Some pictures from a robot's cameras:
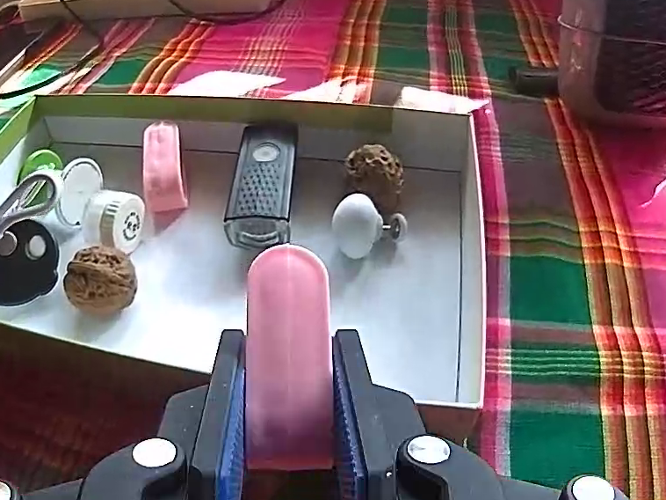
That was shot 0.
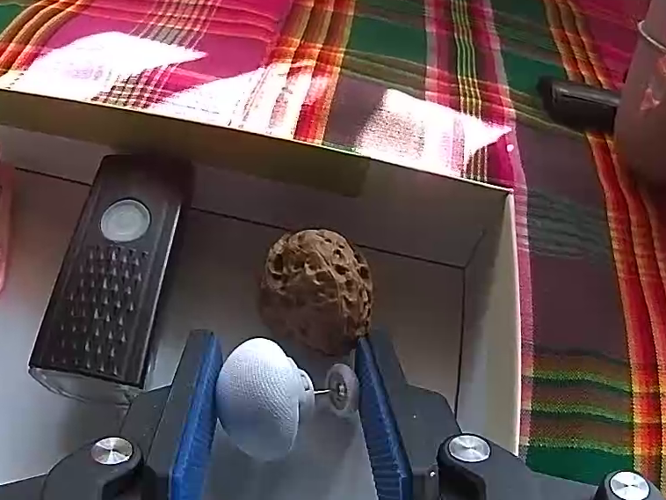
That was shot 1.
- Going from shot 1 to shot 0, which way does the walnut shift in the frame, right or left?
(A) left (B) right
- A
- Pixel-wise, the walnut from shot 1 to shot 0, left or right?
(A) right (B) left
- B
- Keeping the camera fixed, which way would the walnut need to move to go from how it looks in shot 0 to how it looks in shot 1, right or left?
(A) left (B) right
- B
